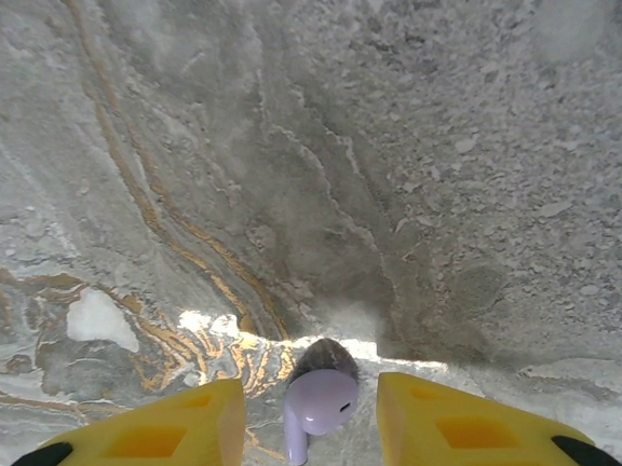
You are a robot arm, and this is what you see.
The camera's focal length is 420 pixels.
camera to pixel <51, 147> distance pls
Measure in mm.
100 millimetres
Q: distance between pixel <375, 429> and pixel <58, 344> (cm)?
9.2 centimetres
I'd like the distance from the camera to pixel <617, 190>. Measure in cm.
8.5 centimetres
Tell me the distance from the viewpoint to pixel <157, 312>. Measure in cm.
11.0 centimetres
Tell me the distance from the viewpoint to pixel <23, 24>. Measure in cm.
9.2 centimetres
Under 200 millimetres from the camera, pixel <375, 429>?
Yes
